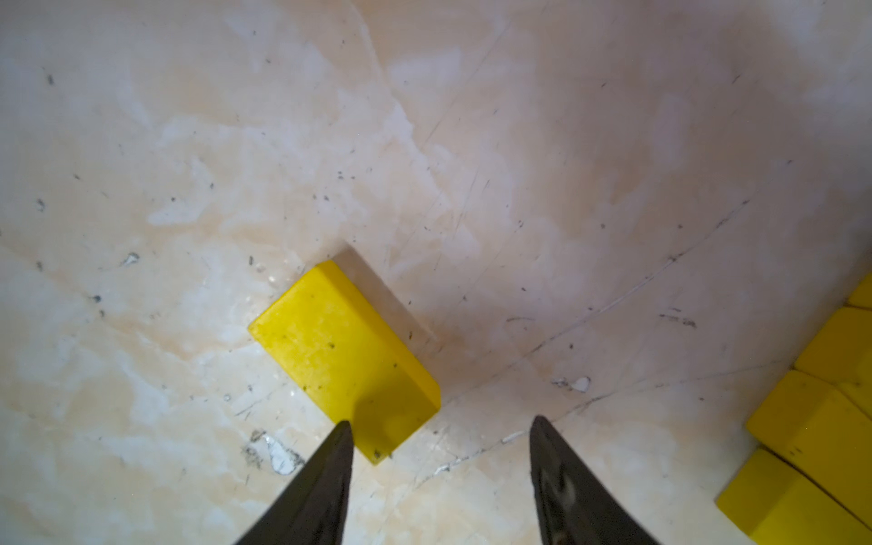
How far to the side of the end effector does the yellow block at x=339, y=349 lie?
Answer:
It comes to 32 mm left.
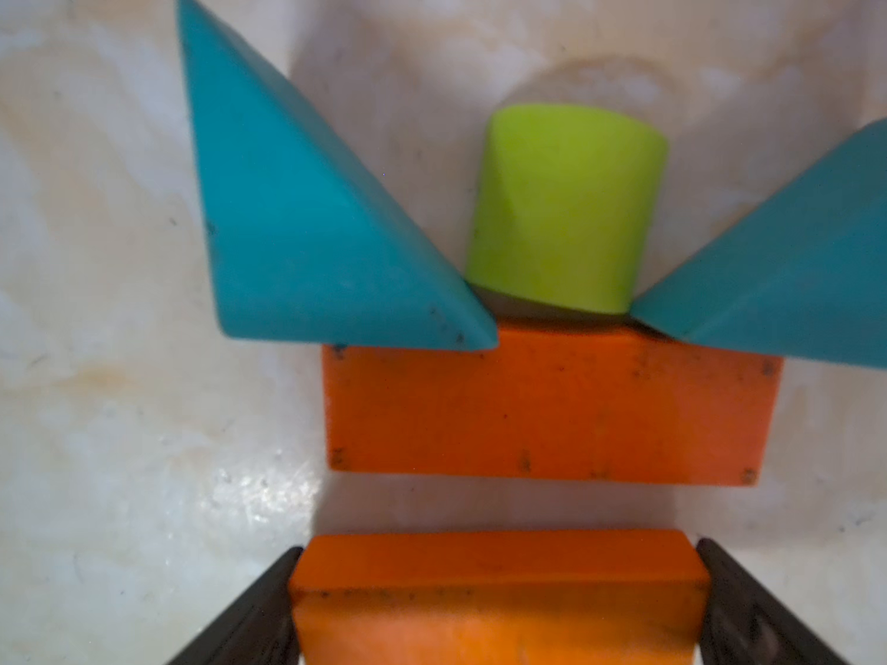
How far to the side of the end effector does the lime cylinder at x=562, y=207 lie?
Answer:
It comes to 13 mm right.
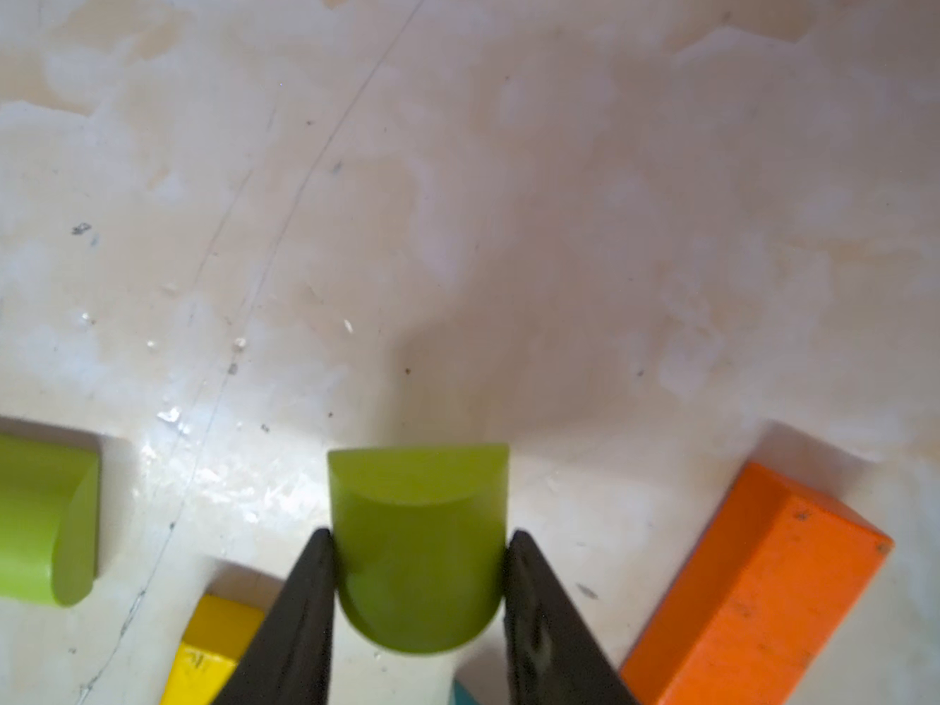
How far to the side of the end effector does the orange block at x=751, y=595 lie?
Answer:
It comes to 83 mm right.
